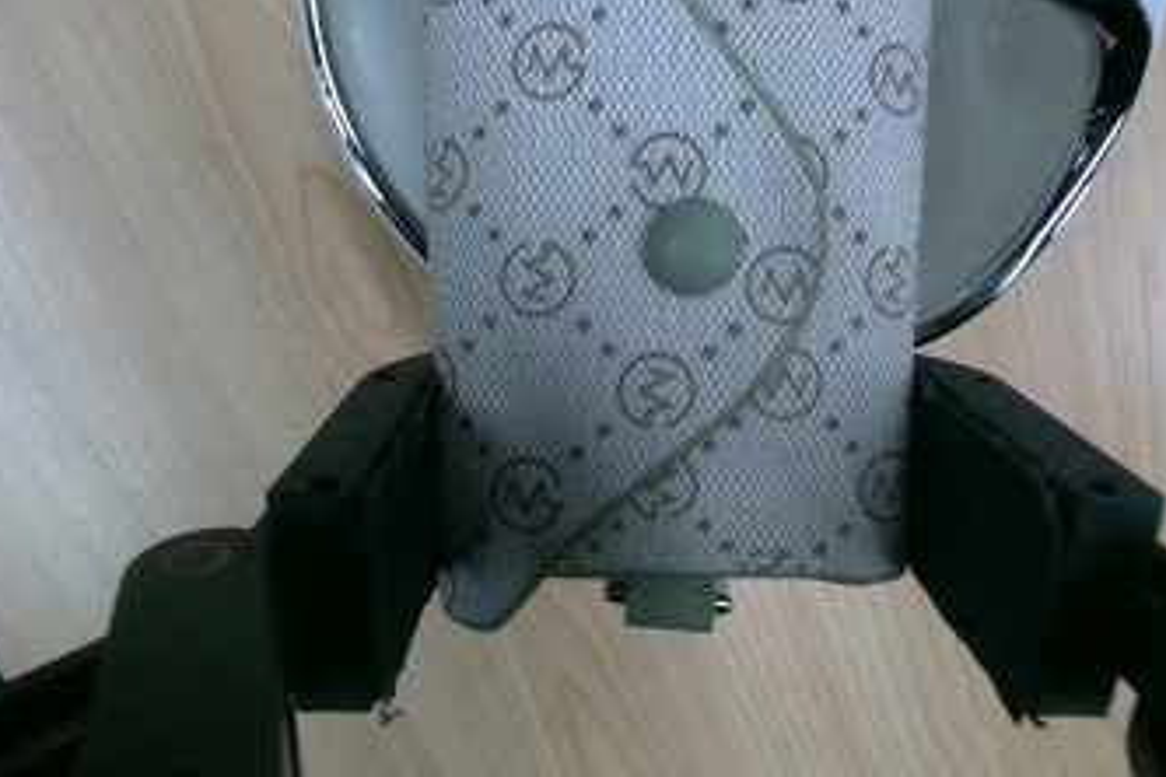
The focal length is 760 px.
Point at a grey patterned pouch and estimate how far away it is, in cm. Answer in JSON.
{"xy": [677, 253], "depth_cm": 8.2}
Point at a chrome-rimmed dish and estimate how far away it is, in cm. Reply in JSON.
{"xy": [1094, 131], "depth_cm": 10.6}
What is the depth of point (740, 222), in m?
0.08
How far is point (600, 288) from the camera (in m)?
0.08
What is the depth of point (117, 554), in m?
0.20
